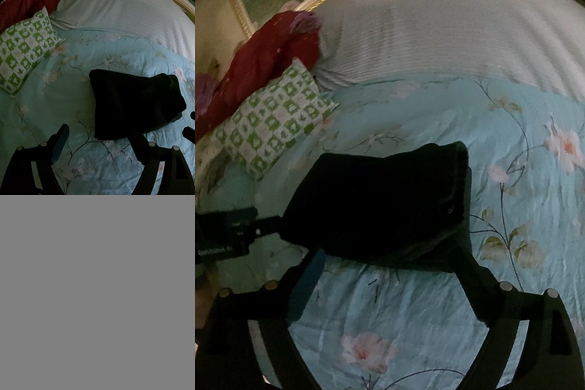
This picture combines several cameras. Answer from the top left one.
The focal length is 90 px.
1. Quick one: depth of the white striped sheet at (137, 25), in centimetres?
33.6
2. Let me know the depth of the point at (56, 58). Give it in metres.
0.320
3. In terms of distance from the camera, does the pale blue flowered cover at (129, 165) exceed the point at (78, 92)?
Nope
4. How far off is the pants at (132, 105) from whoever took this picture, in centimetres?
17.0
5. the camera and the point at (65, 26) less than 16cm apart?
Nope
